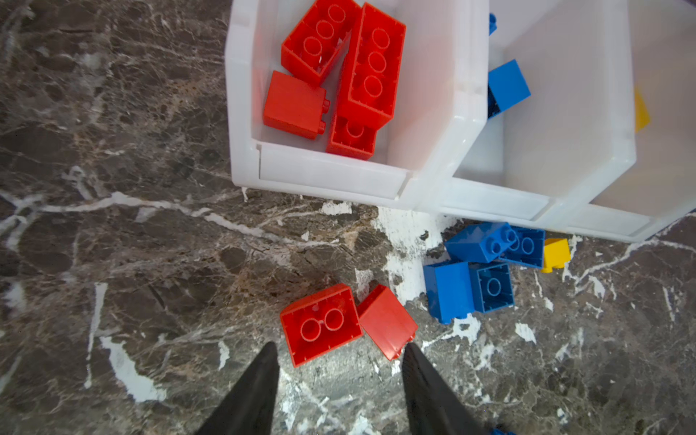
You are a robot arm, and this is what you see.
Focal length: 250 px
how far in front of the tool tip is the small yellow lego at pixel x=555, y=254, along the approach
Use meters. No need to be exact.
About 0.12m along the axis.
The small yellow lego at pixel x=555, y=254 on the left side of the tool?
no
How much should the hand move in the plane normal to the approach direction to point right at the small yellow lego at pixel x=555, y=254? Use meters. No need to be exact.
You'd move 0.20m to the right and 0.04m down.
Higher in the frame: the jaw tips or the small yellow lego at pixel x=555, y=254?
The small yellow lego at pixel x=555, y=254 is higher in the frame.
